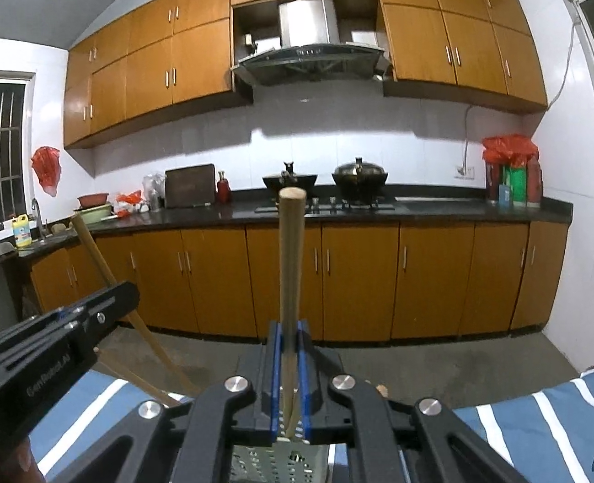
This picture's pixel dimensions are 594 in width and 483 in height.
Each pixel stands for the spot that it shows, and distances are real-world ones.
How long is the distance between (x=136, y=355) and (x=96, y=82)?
2085mm

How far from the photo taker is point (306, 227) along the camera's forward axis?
138.5 centimetres

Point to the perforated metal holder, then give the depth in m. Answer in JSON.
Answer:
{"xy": [279, 470], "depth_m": 0.224}

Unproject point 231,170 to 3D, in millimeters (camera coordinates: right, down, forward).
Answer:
(-474, -519, 1962)

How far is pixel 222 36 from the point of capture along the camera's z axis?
136.2 cm

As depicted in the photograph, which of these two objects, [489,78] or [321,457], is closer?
[321,457]

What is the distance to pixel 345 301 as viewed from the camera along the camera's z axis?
145.7cm

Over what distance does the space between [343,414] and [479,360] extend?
5.431 ft

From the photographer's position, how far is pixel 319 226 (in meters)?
1.374

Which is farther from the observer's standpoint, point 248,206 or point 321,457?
point 248,206

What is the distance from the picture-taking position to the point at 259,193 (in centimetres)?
196.6

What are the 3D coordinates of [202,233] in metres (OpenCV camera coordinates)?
(-0.513, -0.049, 1.470)

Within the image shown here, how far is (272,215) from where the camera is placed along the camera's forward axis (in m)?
1.435

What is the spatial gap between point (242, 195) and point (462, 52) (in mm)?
1797

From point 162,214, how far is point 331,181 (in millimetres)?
1195

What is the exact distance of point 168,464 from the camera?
52mm

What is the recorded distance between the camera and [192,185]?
1.975 m
